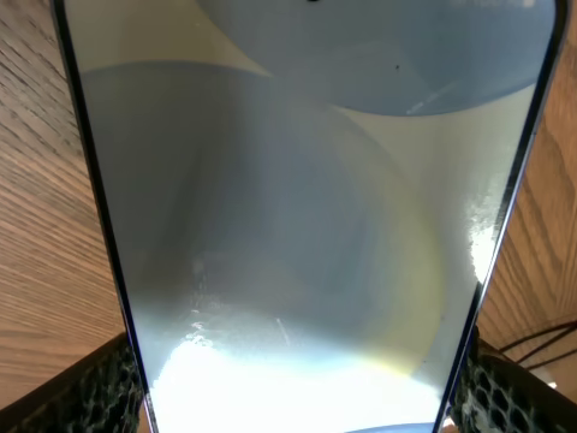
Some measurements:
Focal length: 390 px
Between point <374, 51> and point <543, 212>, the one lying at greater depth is point <543, 212>.
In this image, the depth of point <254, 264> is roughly 3.0 inches.
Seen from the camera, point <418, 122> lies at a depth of 2.5 inches.
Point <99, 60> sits 2.5 inches from the camera.
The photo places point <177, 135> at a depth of 2.6 inches.
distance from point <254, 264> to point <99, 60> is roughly 1.7 inches
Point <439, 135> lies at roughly 2.5 inches from the camera.
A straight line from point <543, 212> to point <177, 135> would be 8.9 inches long.
